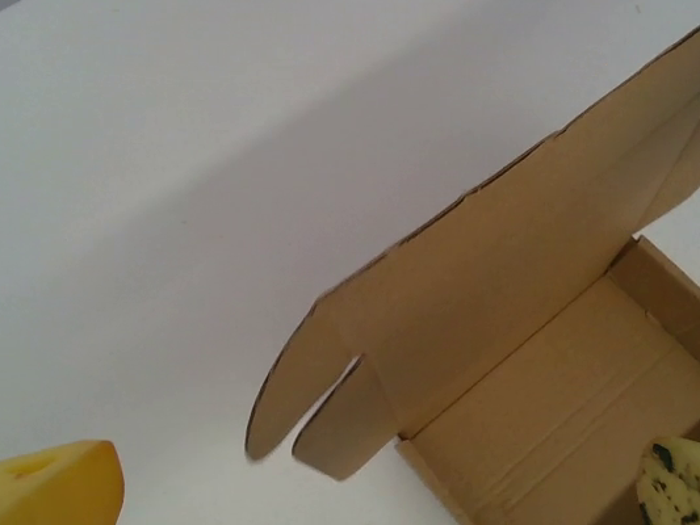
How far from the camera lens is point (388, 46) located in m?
0.332

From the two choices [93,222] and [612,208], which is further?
[93,222]

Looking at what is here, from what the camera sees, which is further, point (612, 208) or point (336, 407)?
point (612, 208)

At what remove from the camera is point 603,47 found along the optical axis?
0.322 meters

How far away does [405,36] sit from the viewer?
0.334 metres

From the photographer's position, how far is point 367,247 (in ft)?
0.942

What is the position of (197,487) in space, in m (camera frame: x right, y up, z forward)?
(-0.075, -0.110, 0.252)

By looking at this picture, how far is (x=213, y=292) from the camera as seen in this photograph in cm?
28.5

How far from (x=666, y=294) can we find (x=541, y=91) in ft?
0.476

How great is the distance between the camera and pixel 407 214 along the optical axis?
29.2 cm

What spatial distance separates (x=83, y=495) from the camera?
0.278ft

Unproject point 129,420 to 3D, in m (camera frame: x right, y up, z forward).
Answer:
(-0.113, -0.081, 0.265)

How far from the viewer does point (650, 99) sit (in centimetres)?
12.1

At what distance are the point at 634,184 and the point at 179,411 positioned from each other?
23.1cm

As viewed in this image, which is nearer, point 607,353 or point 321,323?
point 321,323

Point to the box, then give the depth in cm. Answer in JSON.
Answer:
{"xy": [574, 420], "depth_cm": 24.9}

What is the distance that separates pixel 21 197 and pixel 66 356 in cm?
10.5

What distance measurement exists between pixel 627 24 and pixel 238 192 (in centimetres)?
27.0

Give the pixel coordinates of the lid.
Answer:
[522,263]
